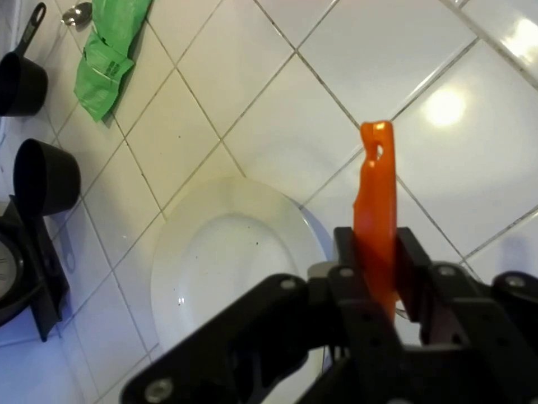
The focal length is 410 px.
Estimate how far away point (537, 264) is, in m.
0.259
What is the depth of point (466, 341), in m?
0.093
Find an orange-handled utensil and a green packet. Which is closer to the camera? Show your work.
Orange-handled utensil: at (376, 202), depth ≈ 15.7 cm
Green packet: at (104, 65), depth ≈ 48.4 cm
Depths: 15.7 < 48.4
Closer: orange-handled utensil
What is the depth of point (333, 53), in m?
0.343
